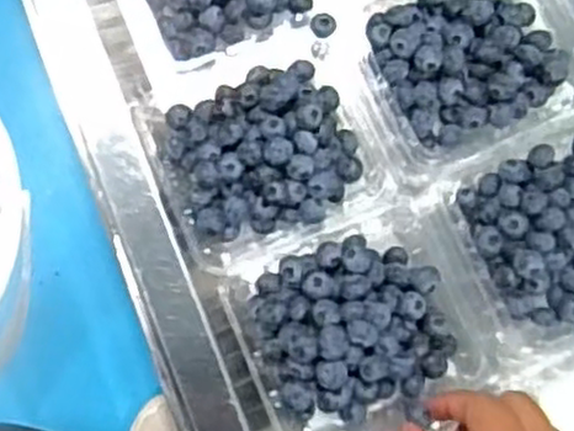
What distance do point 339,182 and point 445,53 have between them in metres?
0.10

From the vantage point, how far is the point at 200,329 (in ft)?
1.61

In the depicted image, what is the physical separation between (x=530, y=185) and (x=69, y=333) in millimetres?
947

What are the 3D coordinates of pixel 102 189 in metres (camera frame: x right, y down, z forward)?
(-0.111, -0.016, 0.504)

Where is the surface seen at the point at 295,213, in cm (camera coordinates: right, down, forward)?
(0.4, -0.1, 49.1)

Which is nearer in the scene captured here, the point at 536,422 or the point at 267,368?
the point at 536,422

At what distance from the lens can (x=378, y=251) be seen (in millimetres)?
505

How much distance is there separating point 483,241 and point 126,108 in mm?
223

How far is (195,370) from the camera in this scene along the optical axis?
19.26 inches

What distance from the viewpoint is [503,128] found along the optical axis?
1.670ft

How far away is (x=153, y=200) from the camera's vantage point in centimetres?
49.5

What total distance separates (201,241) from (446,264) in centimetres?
14.4

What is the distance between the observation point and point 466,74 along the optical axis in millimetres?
511

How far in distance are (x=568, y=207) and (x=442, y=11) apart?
0.14 m

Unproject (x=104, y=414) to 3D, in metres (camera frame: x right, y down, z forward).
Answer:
(-0.276, 0.298, 1.286)

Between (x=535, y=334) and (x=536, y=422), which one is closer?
(x=536, y=422)

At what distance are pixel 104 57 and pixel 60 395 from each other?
87.3 centimetres

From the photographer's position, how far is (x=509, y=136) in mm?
511

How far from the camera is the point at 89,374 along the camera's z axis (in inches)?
50.77

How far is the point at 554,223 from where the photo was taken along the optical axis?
1.605 ft
